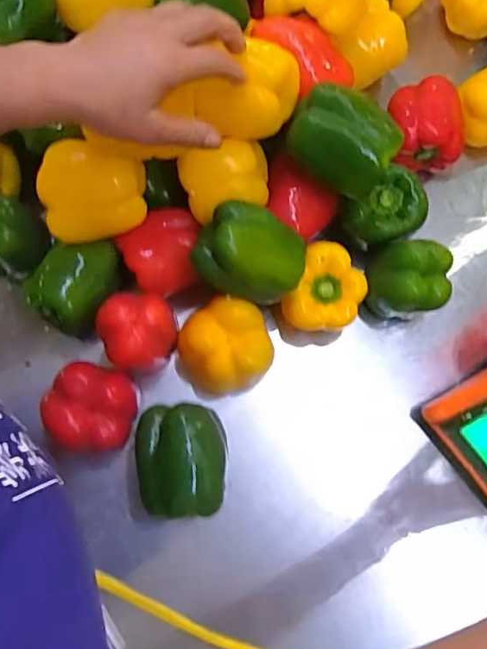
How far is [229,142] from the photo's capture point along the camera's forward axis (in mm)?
505

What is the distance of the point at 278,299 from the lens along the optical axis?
1.701 ft

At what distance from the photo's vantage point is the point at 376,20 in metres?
0.592

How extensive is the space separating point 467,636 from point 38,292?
0.449 m

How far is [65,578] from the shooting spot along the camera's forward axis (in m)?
0.278

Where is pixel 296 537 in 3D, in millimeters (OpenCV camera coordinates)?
(88, 356, 901)

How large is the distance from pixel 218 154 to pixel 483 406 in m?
0.339

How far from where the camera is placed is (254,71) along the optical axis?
1.556 feet

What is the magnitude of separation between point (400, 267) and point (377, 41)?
0.256 meters

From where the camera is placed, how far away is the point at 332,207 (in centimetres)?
55.6

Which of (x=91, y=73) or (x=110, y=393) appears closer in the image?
(x=91, y=73)

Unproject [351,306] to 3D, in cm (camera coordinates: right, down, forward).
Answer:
(10.4, -1.6, 53.2)

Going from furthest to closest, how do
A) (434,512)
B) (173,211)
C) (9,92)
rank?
(434,512) → (173,211) → (9,92)

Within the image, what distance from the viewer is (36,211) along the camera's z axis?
587 mm

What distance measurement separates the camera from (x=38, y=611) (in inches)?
9.77

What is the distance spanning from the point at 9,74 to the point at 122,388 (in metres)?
0.260

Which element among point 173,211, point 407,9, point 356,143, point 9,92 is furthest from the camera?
point 407,9

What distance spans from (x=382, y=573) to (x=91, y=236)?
1.831 feet

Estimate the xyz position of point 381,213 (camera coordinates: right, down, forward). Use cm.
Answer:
(13.4, -10.8, 54.6)

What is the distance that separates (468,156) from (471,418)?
0.309m

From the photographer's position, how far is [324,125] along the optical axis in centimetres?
47.5

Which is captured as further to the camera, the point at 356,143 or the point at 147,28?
the point at 356,143

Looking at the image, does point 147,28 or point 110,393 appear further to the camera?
point 110,393
